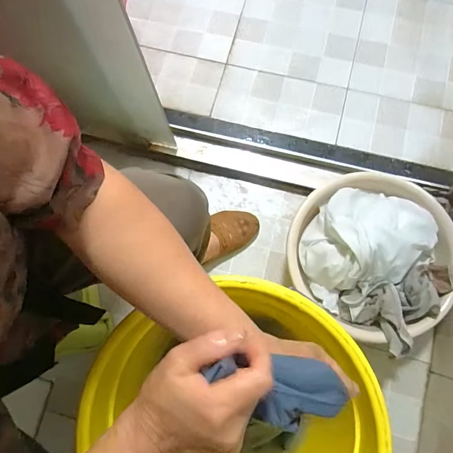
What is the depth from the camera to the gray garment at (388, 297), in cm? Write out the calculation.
Edges: (338, 305), (433, 259)
True span across the view: about 19.4 cm
Apparent span = sqrt((433 - 338)^2 + (305 - 259)^2) = 106 px
Focal length: about 360 px
Depth = focal length * true span / apparent span = 360 * 19.4 / 106 = 65.9 cm
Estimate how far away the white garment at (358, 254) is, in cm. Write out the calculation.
Edges: (325, 308), (425, 209)
True span across the view: about 27.3 cm
Apparent span = sqrt((425 - 325)^2 + (308 - 209)^2) = 141 px
Depth = focal length * true span / apparent span = 360 * 27.3 / 141 = 69.7 cm
